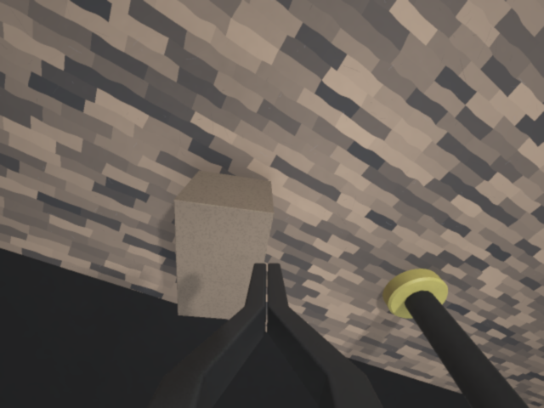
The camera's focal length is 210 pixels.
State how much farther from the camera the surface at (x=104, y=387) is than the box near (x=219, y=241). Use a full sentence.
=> The range offset of the surface at (x=104, y=387) beyond the box near (x=219, y=241) is 142.5 centimetres.
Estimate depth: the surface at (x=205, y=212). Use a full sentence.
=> The range from the camera to the surface at (x=205, y=212) is 17.7 centimetres.
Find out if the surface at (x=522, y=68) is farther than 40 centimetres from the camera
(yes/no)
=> no
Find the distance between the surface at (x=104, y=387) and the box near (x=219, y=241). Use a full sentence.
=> The estimated distance from the box near (x=219, y=241) to the surface at (x=104, y=387) is 232.2 centimetres.
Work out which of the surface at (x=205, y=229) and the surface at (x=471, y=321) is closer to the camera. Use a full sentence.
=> In the depth comparison of the surface at (x=205, y=229) and the surface at (x=471, y=321), the closer one is the surface at (x=205, y=229).
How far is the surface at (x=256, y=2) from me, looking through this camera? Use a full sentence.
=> The surface at (x=256, y=2) has a depth from the camera of 17.7 centimetres.
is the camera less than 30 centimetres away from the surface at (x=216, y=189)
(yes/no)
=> yes
